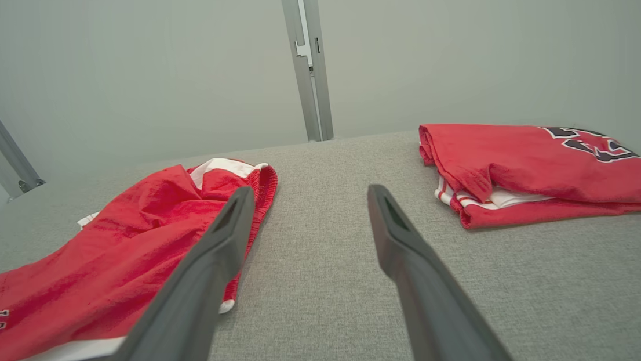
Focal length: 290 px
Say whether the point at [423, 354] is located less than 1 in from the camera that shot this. No
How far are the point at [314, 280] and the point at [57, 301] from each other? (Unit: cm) 22.9 cm
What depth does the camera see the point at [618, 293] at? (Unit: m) 0.208 m
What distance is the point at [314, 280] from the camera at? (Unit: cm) 24.6 cm
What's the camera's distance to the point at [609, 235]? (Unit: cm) 24.7 cm
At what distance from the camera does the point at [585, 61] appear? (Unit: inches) 27.0 in
